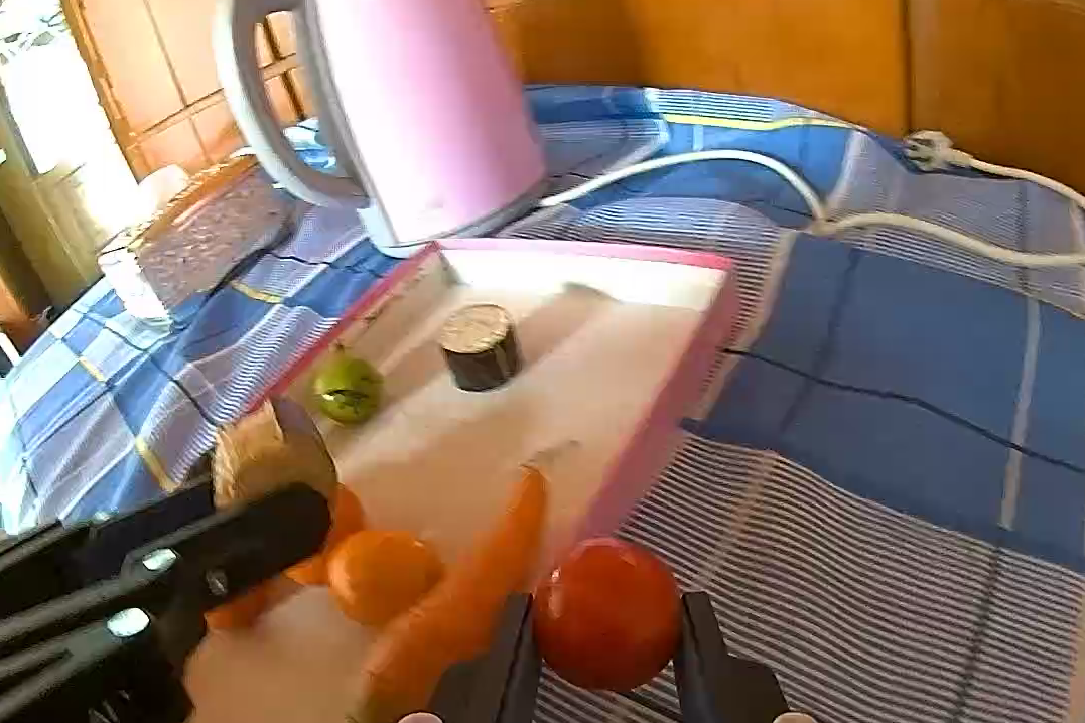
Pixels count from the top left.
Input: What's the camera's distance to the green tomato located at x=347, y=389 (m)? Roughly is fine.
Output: Maybe 0.26 metres.
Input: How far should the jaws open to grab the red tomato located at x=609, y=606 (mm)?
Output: Close to 26 millimetres.
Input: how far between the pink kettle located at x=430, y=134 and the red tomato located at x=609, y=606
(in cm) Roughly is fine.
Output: Somewhere around 34 centimetres.
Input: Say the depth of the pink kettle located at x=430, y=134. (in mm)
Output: The camera is 341 millimetres from the pink kettle located at x=430, y=134.
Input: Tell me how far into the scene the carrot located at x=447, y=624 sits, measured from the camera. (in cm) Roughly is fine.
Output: Estimated at 17 centimetres.
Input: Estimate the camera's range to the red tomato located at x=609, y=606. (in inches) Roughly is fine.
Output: Roughly 4 inches.
